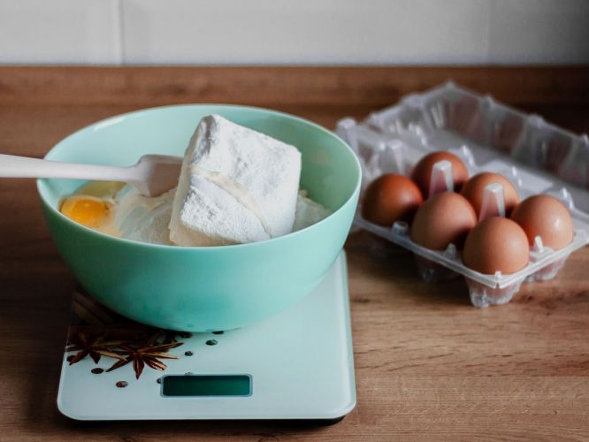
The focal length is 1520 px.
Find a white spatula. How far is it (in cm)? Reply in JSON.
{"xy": [34, 168], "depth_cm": 94.8}
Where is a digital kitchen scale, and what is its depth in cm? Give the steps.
Pixel: (224, 368)
Edges: (59, 389), (351, 352)
Size in the image = √((351 - 59)² + (389 - 352)²) = 294 px
Actual size ≈ 17.9 cm
Distance = focal length · actual size / size in the image = 1520 · 17.9 / 294 = 92.5 cm
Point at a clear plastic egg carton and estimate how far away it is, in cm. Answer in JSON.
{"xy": [516, 159], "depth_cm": 120.6}
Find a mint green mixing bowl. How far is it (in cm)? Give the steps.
Pixel: (204, 269)
Edges: (50, 232), (350, 221)
Size in the image = √((350 - 50)² + (232 - 221)²) = 300 px
Actual size ≈ 18.2 cm
Distance = focal length · actual size / size in the image = 1520 · 18.2 / 300 = 92.2 cm
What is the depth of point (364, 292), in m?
1.030
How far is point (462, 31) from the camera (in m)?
1.299
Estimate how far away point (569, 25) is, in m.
1.297
